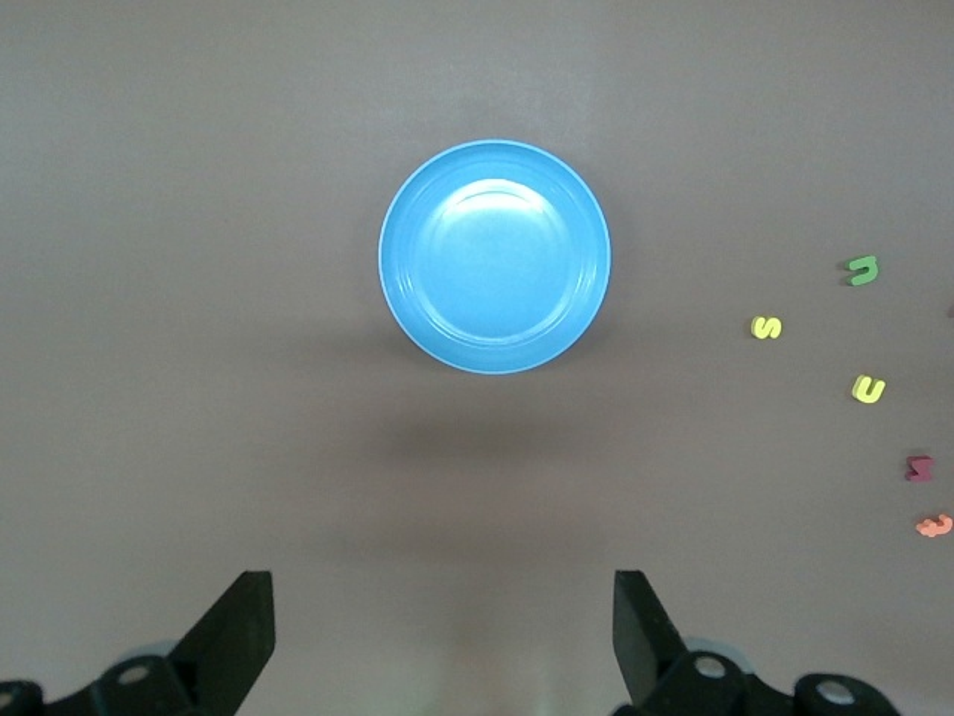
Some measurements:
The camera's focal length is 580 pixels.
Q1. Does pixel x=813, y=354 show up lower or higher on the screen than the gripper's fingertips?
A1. In the shot, pixel x=813, y=354 appears higher than the gripper's fingertips.

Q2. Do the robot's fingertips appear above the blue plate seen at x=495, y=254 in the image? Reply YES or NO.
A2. NO.

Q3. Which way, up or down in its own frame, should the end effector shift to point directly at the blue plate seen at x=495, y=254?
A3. Move up.

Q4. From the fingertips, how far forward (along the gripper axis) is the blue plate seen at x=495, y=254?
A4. 358 millimetres in the pointing direction.

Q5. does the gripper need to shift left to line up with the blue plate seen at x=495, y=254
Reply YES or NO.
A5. NO

